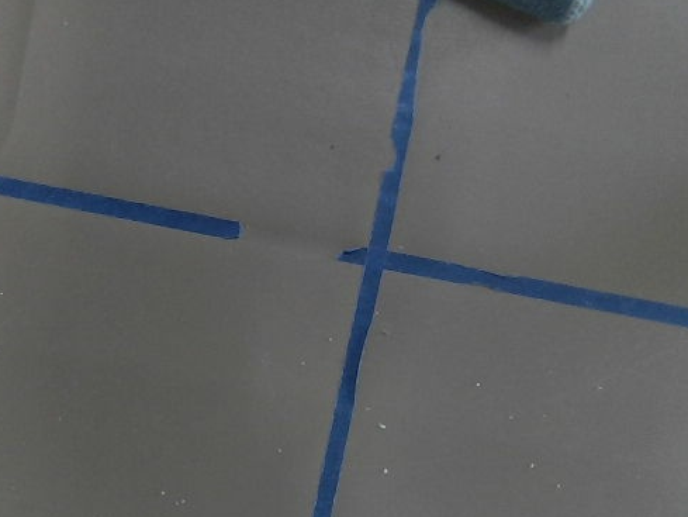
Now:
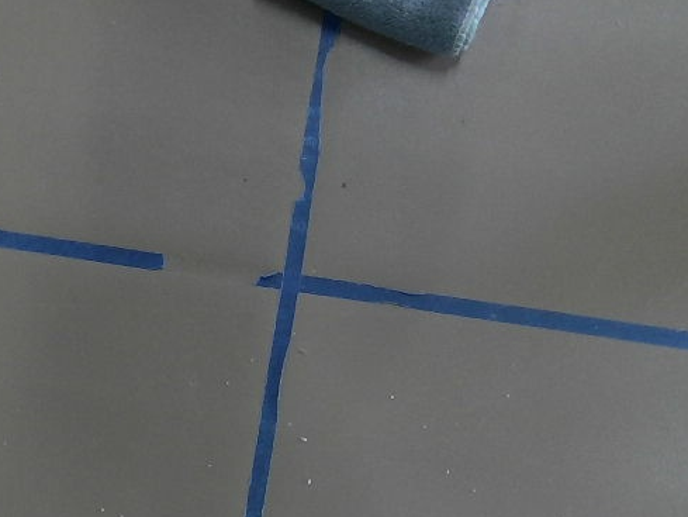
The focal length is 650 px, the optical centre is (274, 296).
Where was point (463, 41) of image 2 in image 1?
[578, 8]
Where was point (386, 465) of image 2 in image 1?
[467, 457]
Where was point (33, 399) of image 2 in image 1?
[92, 372]
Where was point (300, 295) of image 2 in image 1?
[385, 272]
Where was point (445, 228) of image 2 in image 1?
[542, 208]
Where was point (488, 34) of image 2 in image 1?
[598, 4]
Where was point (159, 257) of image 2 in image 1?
[235, 225]
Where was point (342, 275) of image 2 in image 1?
[431, 253]
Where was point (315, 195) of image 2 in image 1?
[406, 166]
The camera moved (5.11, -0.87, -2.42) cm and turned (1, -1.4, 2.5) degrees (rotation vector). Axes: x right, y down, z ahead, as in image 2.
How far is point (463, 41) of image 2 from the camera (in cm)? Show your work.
In image 1: (578, 8)
Lens distortion: small
Without the rotation = (578, 8) rotated by (-1, 1.4, -2.5) degrees = (582, 5)
Disparity in x = 582 - 463 = 119 px
Pixels from centre = 582 - 274 = 308 px
Depth = (focal length * move right - pixels from centre * move ahead) / disparity = (650 * 5.11 - 308 * (-2.42)) / 119 = (3321.5 - (-745.36)) / 119 = 4066.86 / 119 = 34.2 cm
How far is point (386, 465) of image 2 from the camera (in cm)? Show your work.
In image 1: (467, 457)
Lens distortion: small
Without the rotation = (467, 457) rotated by (-1, 1.4, -2.5) degrees = (492, 461)
Disparity in x = 492 - 386 = 106 px
Pixels from centre = 492 - 274 = 218 px
Depth = (focal length * move right - pixels from centre * move ahead) / disparity = (650 * 5.11 - 218 * (-2.42)) / 106 = (3321.5 - (-527.56)) / 106 = 3849.06 / 106 = 36.3 cm
